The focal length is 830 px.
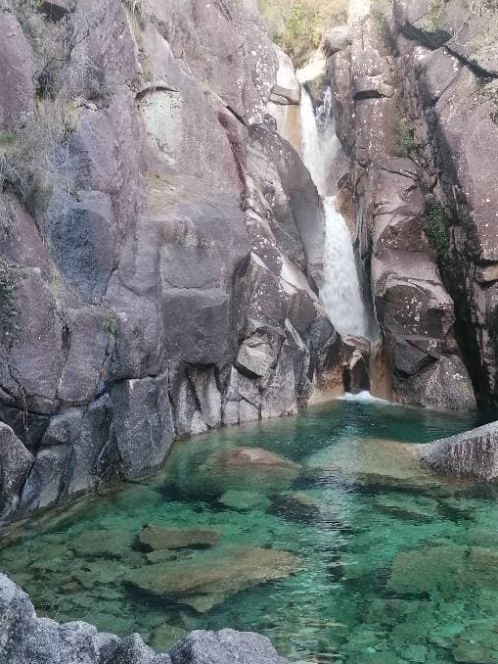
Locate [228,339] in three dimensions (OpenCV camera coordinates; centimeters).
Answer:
(-39, 14, 1625)

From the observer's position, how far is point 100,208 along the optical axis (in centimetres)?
1317

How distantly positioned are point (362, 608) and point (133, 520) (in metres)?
3.72

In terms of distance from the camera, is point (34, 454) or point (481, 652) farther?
point (34, 454)

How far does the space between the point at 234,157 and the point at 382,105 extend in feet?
15.5

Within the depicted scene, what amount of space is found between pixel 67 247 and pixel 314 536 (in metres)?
5.58

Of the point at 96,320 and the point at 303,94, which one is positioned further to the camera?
the point at 303,94

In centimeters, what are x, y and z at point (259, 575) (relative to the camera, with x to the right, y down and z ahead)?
(12, 251, 867)

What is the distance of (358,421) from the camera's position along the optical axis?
1674 cm

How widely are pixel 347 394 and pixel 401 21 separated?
31.1 feet

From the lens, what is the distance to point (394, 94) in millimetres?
21085

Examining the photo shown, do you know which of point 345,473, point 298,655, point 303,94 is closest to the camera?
point 298,655

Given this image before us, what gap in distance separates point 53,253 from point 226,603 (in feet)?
20.1

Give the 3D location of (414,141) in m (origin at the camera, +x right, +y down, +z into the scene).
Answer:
(4.07, -4.69, 20.23)

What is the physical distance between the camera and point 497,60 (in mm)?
18222

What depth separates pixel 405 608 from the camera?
7.92m

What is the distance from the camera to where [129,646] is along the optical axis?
556 cm

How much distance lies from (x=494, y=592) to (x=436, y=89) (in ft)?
44.7

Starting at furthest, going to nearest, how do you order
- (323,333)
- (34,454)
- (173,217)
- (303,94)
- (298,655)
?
(303,94), (323,333), (173,217), (34,454), (298,655)

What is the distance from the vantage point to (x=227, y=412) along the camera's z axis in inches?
663

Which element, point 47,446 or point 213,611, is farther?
point 47,446

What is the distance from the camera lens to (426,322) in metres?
18.8

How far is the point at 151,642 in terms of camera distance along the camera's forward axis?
723cm
